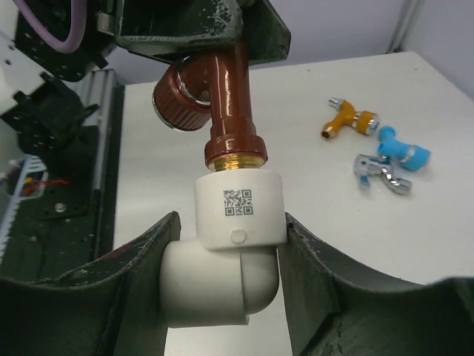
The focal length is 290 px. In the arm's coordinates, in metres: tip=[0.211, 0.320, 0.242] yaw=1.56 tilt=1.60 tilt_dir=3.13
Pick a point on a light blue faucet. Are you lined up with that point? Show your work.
Light blue faucet: at (413, 157)
Going straight down, the gripper lands at: (229, 219)
Offset right in the picture ~ 0.279 m
Offset up in the picture ~ 0.234 m
Picture right, in the arm's axes = (cos(yaw), sin(yaw)) = (cos(1.56), sin(1.56)) = (0.011, 1.000)
Picture up, in the arm's axes = (-sin(yaw), cos(yaw)) = (-1.000, 0.011)
Move = offset right * picture right + offset up * picture up = 0.279 * (0.011, 1.000) + 0.234 * (-1.000, 0.011) = (-0.231, 0.282) m
New position = tip + move = (0.211, 0.320) + (-0.231, 0.282) = (-0.020, 0.602) m
Length of the move = sqrt((-0.231)**2 + 0.282**2) = 0.365 m
Lined up (within 0.02 m)? 0.365 >= 0.02, so no
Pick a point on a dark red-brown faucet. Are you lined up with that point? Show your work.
Dark red-brown faucet: at (204, 85)
Going straight down, the gripper lands at: (229, 219)
Offset right in the picture ~ -0.013 m
Offset up in the picture ~ 0.049 m
Picture right, in the arm's axes = (cos(yaw), sin(yaw)) = (cos(1.56), sin(1.56)) = (0.011, 1.000)
Picture up, in the arm's axes = (-sin(yaw), cos(yaw)) = (-1.000, 0.011)
Move = offset right * picture right + offset up * picture up = -0.013 * (0.011, 1.000) + 0.049 * (-1.000, 0.011) = (-0.049, -0.012) m
New position = tip + move = (0.211, 0.320) + (-0.049, -0.012) = (0.162, 0.308) m
Length of the move = sqrt((-0.049)**2 + (-0.012)**2) = 0.050 m
Lined up (within 0.02 m)? 0.050 >= 0.02, so no
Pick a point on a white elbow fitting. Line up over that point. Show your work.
White elbow fitting: at (219, 278)
Going straight down, the gripper lands at: (229, 219)
Offset right in the picture ~ -0.003 m
Offset up in the picture ~ -0.041 m
Picture right, in the arm's axes = (cos(yaw), sin(yaw)) = (cos(1.56), sin(1.56)) = (0.011, 1.000)
Picture up, in the arm's axes = (-sin(yaw), cos(yaw)) = (-1.000, 0.011)
Move = offset right * picture right + offset up * picture up = -0.003 * (0.011, 1.000) + (-0.041) * (-1.000, 0.011) = (0.041, -0.003) m
New position = tip + move = (0.211, 0.320) + (0.041, -0.003) = (0.252, 0.317) m
Length of the move = sqrt(0.041**2 + (-0.003)**2) = 0.041 m
Lined up to begin with (within 0.02 m)? 0.041 >= 0.02, so no
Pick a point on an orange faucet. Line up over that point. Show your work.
Orange faucet: at (364, 122)
Going straight down, the gripper lands at: (229, 219)
Offset right in the picture ~ 0.231 m
Offset up in the picture ~ 0.325 m
Picture right, in the arm's axes = (cos(yaw), sin(yaw)) = (cos(1.56), sin(1.56)) = (0.011, 1.000)
Picture up, in the arm's axes = (-sin(yaw), cos(yaw)) = (-1.000, 0.011)
Move = offset right * picture right + offset up * picture up = 0.231 * (0.011, 1.000) + 0.325 * (-1.000, 0.011) = (-0.322, 0.235) m
New position = tip + move = (0.211, 0.320) + (-0.322, 0.235) = (-0.111, 0.555) m
Length of the move = sqrt((-0.322)**2 + 0.235**2) = 0.399 m
Lined up to begin with (within 0.02 m)? 0.399 >= 0.02, so no
